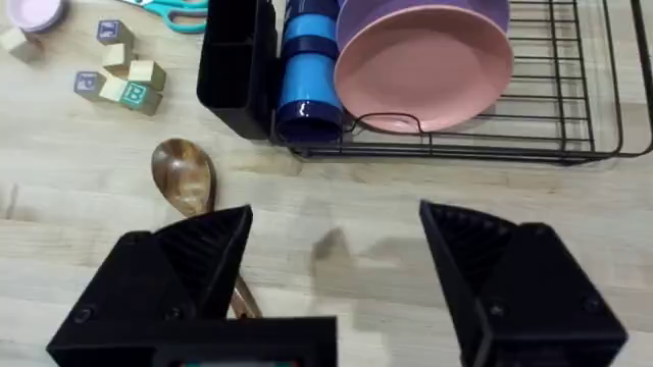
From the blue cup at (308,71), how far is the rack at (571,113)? About 13.4 inches apart.
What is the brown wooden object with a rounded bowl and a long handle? A wooden spoon
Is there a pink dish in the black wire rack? Yes, a pink dish is in the rack.
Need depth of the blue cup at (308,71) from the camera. The blue cup at (308,71) sits about 16.1 inches away.
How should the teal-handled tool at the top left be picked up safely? By the handles, keeping the blades closed
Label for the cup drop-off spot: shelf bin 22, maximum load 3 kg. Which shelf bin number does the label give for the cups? The label gives shelf bin 22.
